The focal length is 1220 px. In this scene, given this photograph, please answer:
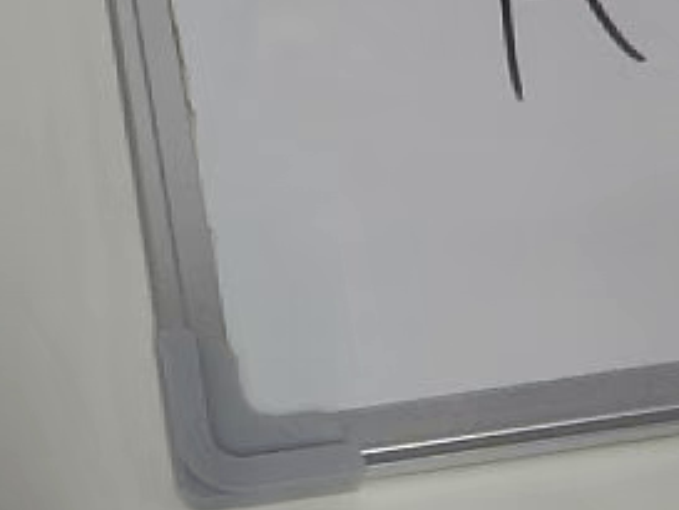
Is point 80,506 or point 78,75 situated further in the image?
point 78,75

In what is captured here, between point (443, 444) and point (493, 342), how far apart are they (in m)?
0.033

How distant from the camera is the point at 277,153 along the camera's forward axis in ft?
1.170

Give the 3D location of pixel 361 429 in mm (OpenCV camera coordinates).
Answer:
(6, 46, 322)

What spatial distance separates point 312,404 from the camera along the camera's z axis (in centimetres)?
32.6

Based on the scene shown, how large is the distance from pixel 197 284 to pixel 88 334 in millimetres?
33

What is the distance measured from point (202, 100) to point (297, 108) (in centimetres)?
2.8

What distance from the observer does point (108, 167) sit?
0.352 m

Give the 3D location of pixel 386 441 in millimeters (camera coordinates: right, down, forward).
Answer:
(12, 49, 321)

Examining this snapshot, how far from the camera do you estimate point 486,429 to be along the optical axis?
1.068 feet

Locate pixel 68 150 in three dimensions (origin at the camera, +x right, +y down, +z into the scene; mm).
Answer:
(-79, -31, 353)

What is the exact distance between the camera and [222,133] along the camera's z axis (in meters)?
0.358

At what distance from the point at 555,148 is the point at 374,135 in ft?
0.169

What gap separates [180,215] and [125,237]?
0.055 ft

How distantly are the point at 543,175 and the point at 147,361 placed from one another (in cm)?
12.5

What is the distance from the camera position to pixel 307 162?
0.356 meters

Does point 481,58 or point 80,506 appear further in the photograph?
point 481,58

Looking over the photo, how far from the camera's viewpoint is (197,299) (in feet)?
1.100

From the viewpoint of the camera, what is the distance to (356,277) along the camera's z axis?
1.124 feet

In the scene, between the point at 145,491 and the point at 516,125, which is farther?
the point at 516,125

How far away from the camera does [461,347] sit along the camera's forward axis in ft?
1.104
